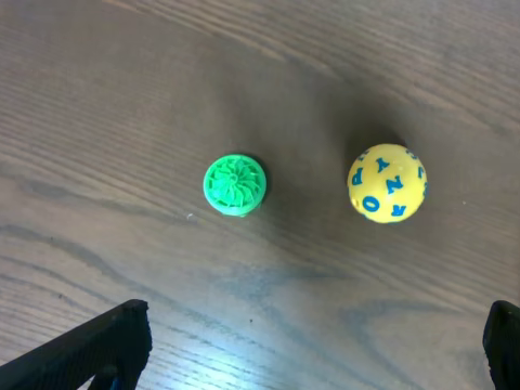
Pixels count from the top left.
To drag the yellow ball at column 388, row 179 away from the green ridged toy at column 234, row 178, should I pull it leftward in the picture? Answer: no
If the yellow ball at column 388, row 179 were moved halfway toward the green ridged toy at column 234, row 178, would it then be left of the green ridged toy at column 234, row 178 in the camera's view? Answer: no
